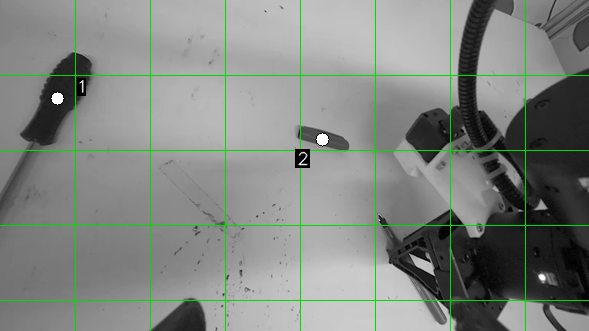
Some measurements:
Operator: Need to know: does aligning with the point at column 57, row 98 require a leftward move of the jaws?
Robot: yes
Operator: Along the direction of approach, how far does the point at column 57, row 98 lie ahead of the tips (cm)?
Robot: 13.7 centimeters
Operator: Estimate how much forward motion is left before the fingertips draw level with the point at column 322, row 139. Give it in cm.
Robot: 20.2 centimeters
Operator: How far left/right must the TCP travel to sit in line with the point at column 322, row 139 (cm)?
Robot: left: 0.6 centimeters
